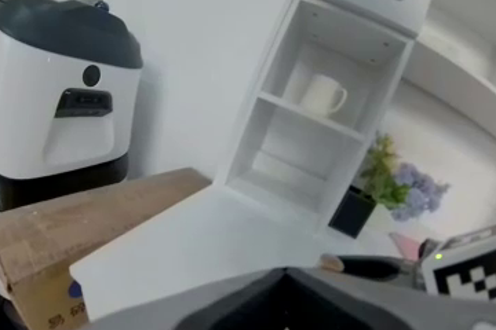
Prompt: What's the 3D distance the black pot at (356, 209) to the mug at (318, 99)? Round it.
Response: 30 centimetres

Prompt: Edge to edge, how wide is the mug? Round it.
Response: 9 centimetres

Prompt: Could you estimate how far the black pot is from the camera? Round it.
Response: 53 centimetres

